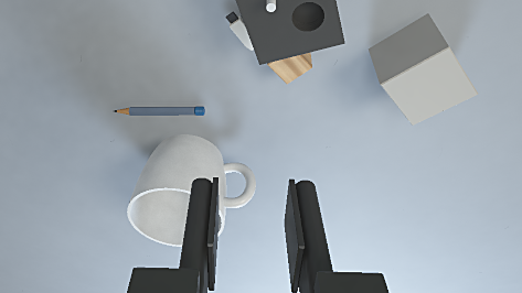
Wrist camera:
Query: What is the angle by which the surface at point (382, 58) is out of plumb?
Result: Roughly 0 degrees
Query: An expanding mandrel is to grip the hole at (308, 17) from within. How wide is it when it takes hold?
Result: Roughly 2 centimeters
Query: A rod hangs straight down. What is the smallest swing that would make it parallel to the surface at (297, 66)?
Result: Roughly 90 degrees
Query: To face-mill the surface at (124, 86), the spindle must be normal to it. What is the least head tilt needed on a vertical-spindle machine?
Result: Roughly 0 degrees
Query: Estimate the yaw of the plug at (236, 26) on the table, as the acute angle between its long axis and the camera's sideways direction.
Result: Roughly 55 degrees
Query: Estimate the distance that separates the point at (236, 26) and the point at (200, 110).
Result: Roughly 10 centimeters
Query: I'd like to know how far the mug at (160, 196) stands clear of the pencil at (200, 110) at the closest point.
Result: Roughly 3 centimeters
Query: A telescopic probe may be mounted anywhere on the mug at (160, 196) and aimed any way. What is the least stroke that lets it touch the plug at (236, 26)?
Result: Roughly 12 centimeters
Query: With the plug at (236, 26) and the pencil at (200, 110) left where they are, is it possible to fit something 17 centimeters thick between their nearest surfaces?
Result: No
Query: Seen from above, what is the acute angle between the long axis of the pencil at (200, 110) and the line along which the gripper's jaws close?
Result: Roughly 5 degrees
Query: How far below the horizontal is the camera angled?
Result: Roughly 45 degrees
